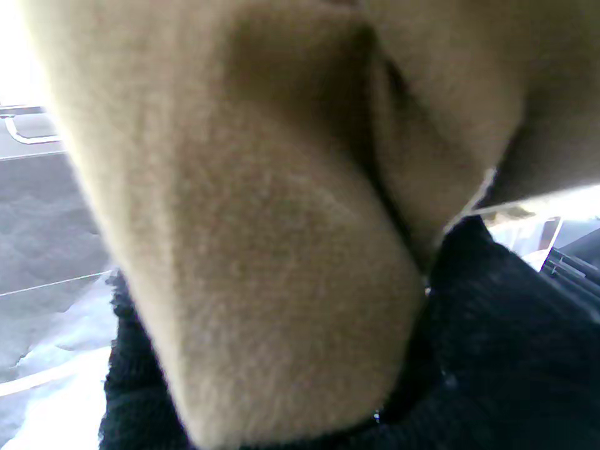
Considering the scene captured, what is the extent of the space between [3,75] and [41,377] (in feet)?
1.40

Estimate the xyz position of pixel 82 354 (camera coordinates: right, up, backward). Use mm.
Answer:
(-339, -203, -550)

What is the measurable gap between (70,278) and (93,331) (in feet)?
0.33

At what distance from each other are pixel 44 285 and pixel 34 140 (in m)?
0.20

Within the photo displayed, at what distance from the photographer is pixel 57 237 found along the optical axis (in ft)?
1.56

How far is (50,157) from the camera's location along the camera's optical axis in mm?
440

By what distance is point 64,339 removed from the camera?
529 mm

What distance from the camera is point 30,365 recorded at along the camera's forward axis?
20.56 inches

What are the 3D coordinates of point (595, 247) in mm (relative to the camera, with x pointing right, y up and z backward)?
(2367, -182, -2565)

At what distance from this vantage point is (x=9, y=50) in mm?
393

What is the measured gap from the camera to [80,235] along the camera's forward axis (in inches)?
19.11

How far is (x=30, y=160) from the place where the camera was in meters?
0.43

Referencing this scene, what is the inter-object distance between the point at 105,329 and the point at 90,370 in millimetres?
82

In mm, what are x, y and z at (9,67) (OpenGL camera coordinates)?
(-324, 176, -398)

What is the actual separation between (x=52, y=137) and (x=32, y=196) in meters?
0.08

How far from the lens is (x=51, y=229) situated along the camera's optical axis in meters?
0.47

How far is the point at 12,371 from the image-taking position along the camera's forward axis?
51.5cm

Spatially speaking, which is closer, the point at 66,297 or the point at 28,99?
the point at 28,99

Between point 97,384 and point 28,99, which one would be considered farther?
point 97,384

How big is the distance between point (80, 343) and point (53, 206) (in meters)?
0.22
